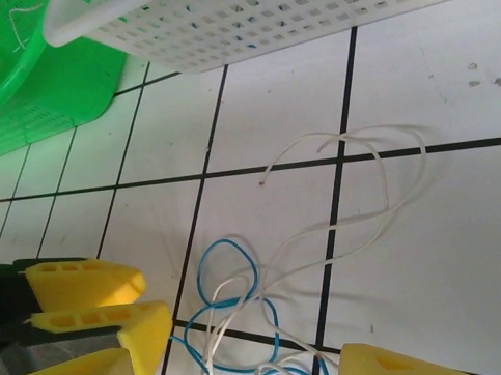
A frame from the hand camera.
Is the white basket @ [185, 17] currently left of the gripper? Write 1 for yes and 0 for no.

1

If the camera-carrying gripper advances 110 mm, do the fingertips travel past the point even with the white basket @ [185, 17]? Write 1 for yes and 0 for no.

0

